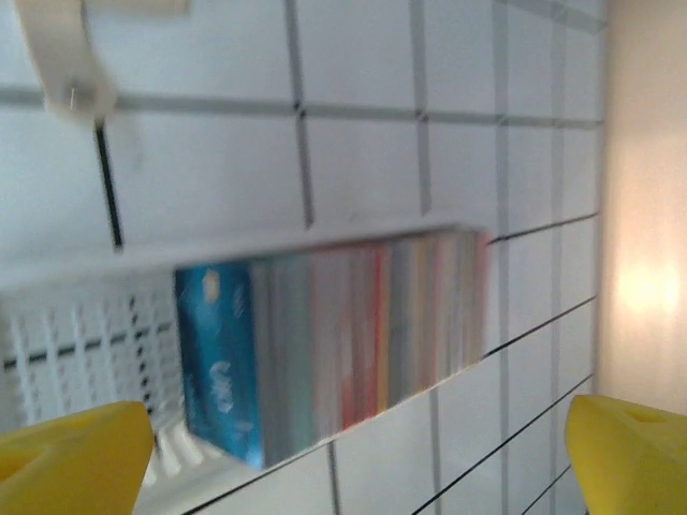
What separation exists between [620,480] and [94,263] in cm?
18.8

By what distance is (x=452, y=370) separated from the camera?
24.7 centimetres

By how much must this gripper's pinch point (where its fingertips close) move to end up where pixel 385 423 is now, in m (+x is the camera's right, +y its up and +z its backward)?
(0.028, -0.079, -0.205)

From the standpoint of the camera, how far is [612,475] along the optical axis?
7.6 cm

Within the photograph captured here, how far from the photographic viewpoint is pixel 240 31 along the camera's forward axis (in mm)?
207

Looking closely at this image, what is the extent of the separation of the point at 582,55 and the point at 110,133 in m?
0.460

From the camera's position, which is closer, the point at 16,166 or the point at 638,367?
the point at 16,166

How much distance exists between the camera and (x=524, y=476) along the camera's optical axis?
439 mm

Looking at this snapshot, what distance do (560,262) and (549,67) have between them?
0.194 metres

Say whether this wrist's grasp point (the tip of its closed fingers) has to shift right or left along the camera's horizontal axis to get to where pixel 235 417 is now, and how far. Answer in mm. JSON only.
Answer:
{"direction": "left", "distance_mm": 47}

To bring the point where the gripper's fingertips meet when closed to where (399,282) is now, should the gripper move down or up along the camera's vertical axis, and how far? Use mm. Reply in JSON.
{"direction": "up", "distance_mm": 24}

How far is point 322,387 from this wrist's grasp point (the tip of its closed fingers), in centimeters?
9.7

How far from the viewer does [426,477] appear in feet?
1.096

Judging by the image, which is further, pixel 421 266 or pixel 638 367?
pixel 638 367

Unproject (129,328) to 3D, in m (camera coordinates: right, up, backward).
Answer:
(-0.094, -0.029, -0.185)

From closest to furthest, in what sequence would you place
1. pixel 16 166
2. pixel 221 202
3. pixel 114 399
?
1. pixel 16 166
2. pixel 114 399
3. pixel 221 202

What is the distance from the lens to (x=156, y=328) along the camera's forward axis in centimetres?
19.2

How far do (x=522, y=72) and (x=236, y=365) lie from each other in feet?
1.138

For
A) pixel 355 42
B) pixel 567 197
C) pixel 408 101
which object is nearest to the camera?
pixel 355 42

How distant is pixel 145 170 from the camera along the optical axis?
186 millimetres

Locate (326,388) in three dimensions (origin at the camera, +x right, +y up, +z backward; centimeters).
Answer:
(-0.7, -5.6, -18.8)

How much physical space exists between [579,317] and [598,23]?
1.057 feet

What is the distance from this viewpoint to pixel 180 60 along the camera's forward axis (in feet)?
0.627

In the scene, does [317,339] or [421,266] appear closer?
[317,339]

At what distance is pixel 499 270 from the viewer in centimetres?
37.2

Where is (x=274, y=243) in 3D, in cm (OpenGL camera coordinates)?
(-3.7, 1.0, -22.9)

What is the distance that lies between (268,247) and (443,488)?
0.263 metres
